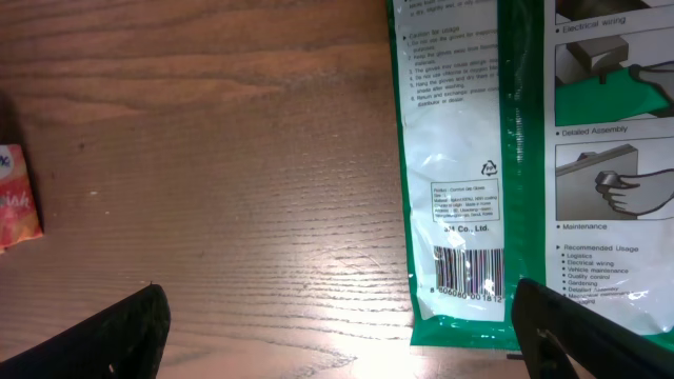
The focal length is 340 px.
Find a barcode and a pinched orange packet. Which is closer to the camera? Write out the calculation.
Barcode: pixel (469, 268), depth ~ 19.0 cm
Pinched orange packet: pixel (19, 222), depth ~ 25.2 cm
Comparison: 19.0 < 25.2
Answer: barcode
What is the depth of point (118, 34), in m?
0.227
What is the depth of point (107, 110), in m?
0.239
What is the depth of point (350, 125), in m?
0.204
